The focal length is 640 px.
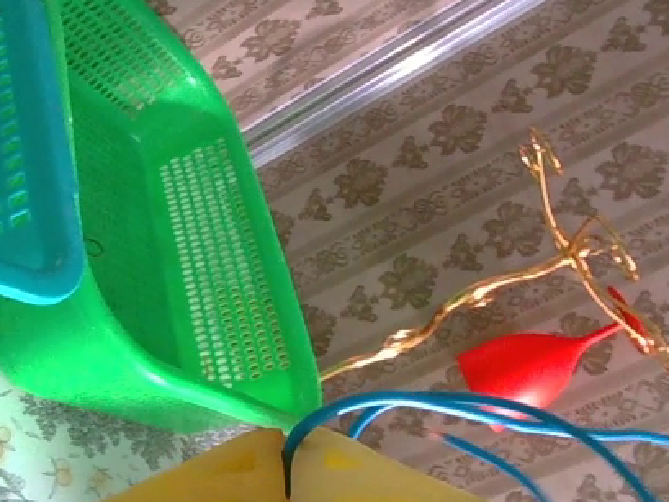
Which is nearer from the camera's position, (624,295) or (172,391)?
(172,391)

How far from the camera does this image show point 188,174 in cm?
60.1

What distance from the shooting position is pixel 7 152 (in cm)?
28.1

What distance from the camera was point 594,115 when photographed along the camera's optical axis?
73.6 centimetres

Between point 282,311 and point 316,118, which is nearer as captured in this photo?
point 282,311

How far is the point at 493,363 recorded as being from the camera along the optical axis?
652 millimetres

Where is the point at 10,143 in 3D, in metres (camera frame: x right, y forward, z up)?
(-0.152, 0.284, 0.051)

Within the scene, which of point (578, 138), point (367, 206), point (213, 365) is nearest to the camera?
point (213, 365)

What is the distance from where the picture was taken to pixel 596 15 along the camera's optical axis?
29.74 inches

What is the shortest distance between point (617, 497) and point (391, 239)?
13.95 inches

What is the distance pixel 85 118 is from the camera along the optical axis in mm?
539

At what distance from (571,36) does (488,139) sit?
6.00 inches

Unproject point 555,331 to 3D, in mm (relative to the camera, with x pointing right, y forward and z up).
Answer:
(234, 704, -85)

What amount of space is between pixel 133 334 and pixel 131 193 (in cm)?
15.1

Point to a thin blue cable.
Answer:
[532, 412]

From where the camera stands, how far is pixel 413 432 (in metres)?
0.728

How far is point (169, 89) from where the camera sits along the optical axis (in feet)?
1.961

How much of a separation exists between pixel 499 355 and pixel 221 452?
0.604 metres
